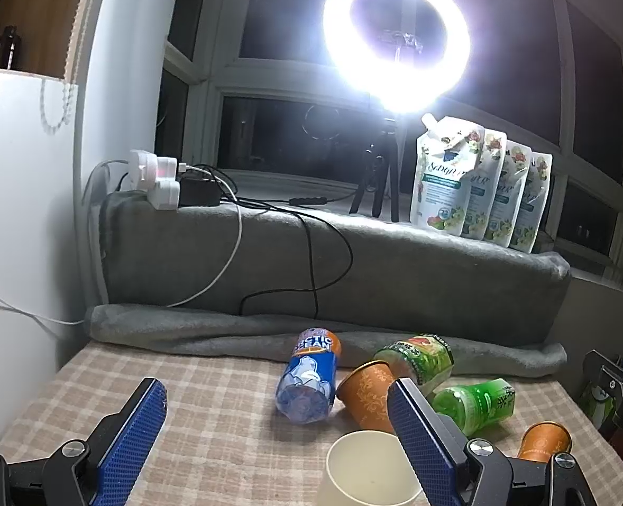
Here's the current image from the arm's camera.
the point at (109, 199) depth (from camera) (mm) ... 426
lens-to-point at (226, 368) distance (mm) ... 407
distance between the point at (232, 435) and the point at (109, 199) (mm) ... 383
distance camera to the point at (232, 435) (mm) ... 299
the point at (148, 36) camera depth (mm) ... 523
